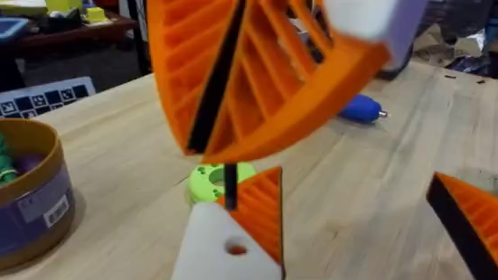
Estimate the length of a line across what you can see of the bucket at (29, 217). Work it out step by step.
Real size ≈ 14.5 cm
Opposite edges: (33, 120), (33, 257)
Apparent size = 257 − 120 = 137 px
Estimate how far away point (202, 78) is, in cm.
12.5
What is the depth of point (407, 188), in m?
0.458
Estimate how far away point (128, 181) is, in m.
0.436
